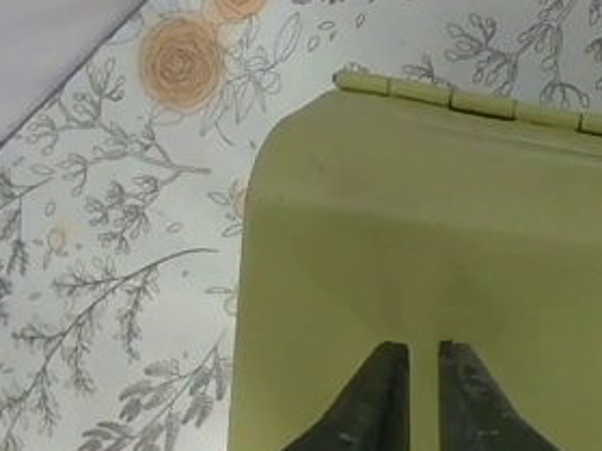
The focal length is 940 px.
What's the camera's distance to the spot at x=408, y=111? [cm] A rough figure will do. Return JSON. Answer: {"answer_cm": 17}
whether the spot at x=298, y=149 is farther from the viewer than the spot at x=223, y=413
Return JSON. Answer: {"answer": false}
depth of the spot at x=216, y=383
[cm] A rough figure will do. Return JSON. Answer: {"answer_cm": 40}
what is distance of the spot at x=264, y=320 to the camera
[cm] A rough figure will do. Return JSON. Answer: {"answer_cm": 17}
Roughly how far is the spot at x=298, y=149 from the spot at x=408, y=111 in the actual scene? [cm] A rough figure will do. Return JSON. Answer: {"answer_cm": 2}
